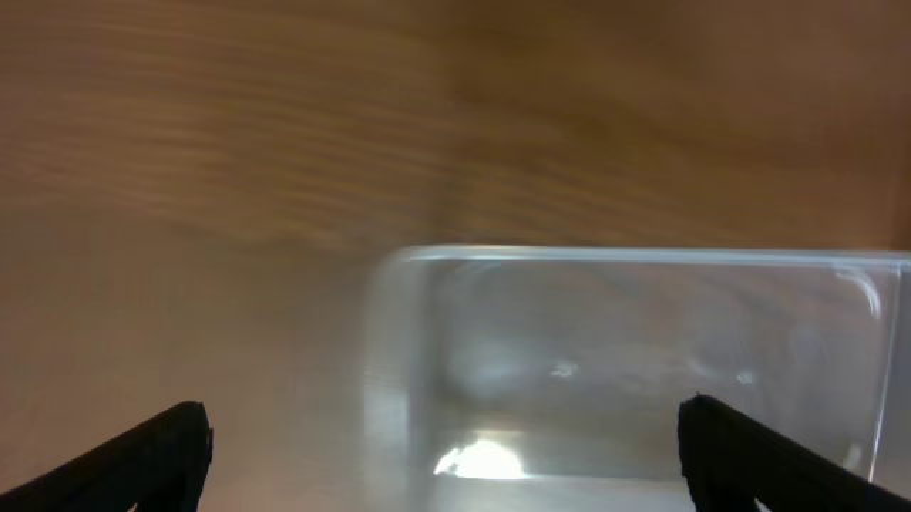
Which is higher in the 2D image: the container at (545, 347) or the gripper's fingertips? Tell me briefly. The container at (545, 347) is higher in the 2D image.
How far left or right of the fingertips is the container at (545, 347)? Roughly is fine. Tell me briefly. For the container at (545, 347): 6 centimetres right.
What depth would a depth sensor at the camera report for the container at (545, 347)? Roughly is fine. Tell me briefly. Depth: 32 centimetres.
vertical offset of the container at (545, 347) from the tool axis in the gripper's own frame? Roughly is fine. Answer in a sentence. It's 12 centimetres down in the gripper's frame.
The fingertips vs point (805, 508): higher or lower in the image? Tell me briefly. In the image, the fingertips appear higher than point (805, 508).
